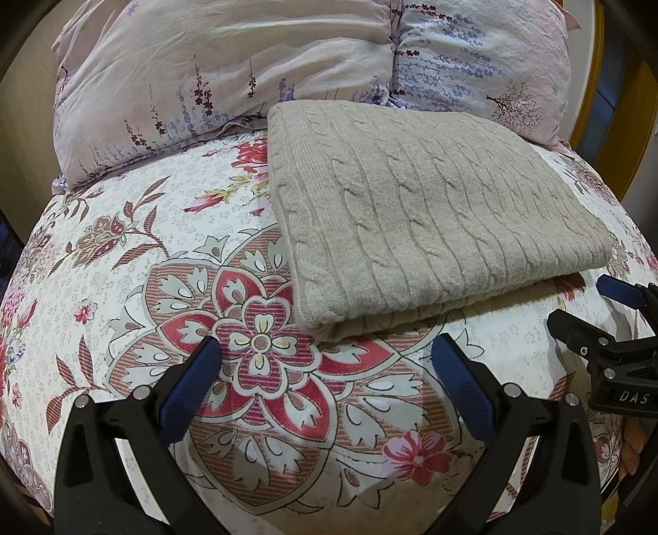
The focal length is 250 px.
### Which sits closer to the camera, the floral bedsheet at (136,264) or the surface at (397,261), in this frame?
surface at (397,261)

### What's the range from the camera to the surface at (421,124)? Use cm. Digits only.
15.5

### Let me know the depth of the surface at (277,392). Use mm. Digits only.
97

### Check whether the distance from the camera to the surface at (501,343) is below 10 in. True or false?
True

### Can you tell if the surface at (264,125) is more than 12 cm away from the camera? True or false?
True

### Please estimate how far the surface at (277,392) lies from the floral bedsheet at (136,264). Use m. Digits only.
0.137

